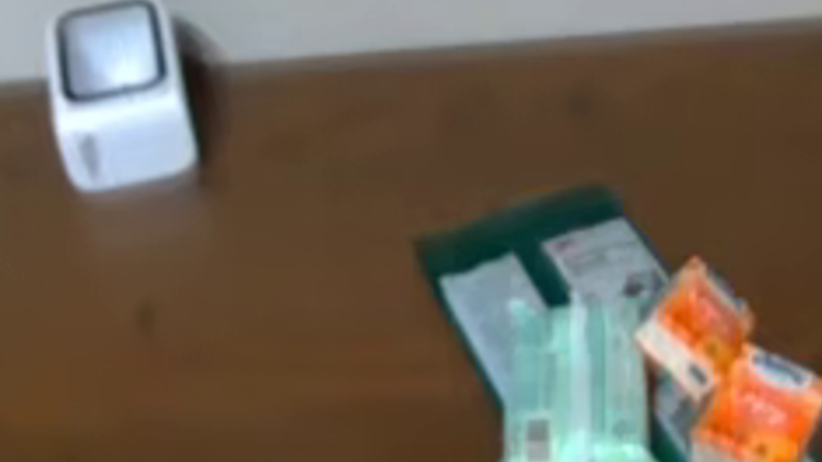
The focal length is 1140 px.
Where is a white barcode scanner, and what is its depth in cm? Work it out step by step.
Position in the image: (110, 43)
Endpoints: (99, 5), (135, 183)
Size in the image = √((135 − 99)² + (183 − 5)²) = 182 px
Physical size ≈ 13.4 cm
Depth = focal length × physical size ÷ size in the image = 1140 × 13.4 ÷ 182 = 83.9 cm
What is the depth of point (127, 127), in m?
0.771
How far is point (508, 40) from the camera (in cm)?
91.9
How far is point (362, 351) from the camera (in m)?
0.673
